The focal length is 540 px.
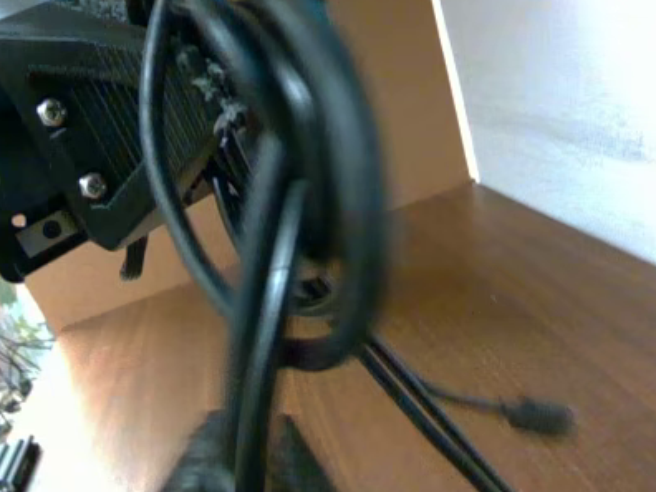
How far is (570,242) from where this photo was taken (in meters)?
0.723

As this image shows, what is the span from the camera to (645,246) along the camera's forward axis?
0.642 meters

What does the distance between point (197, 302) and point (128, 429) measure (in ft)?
0.939

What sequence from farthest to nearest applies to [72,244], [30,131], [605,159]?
[605,159]
[72,244]
[30,131]

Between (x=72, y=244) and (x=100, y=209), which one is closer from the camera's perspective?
(x=100, y=209)

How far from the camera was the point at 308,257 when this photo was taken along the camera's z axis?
6.7 centimetres

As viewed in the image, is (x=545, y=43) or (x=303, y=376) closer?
(x=303, y=376)

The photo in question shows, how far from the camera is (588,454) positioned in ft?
1.429

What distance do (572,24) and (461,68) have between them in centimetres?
28.2

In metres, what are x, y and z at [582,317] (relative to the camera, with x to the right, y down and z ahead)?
(0.255, 0.072, 0.585)

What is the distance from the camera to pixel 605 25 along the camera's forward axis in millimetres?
580

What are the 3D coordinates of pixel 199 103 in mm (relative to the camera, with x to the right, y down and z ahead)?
(-24, -26, 96)

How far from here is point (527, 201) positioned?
0.845 meters

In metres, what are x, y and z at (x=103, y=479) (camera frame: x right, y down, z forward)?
(-0.235, 0.245, 0.536)

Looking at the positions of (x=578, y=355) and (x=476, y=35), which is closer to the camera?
(x=578, y=355)

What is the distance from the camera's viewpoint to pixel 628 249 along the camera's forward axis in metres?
0.671

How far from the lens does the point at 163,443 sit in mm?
565

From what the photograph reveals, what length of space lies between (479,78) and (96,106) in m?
0.816

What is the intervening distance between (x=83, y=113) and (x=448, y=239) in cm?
73.3

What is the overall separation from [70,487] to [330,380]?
0.985ft

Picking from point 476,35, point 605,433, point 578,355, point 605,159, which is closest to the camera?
point 605,433

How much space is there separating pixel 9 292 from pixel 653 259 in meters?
2.405

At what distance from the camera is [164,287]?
3.072 ft
